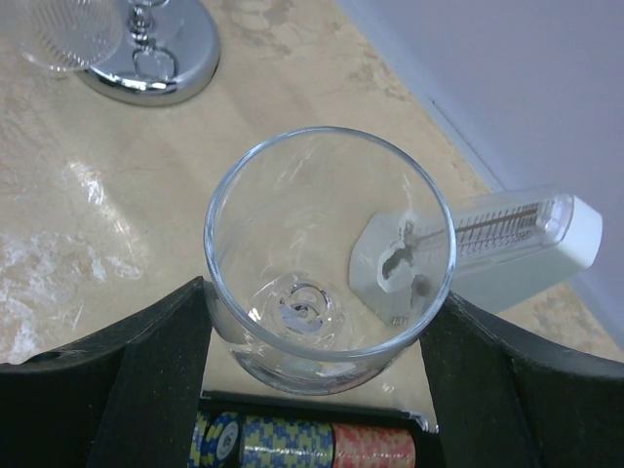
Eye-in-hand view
Seen from the camera, pixel x=177, y=34 lies at a depth of 37.6 centimetres.
Pixel x=50, y=295 is at a depth of 30.4 centimetres.
From the look of it, pixel x=230, y=423 is 28.0 centimetres from the camera.
In camera coordinates, pixel x=507, y=377 has a depth of 7.0 centimetres.
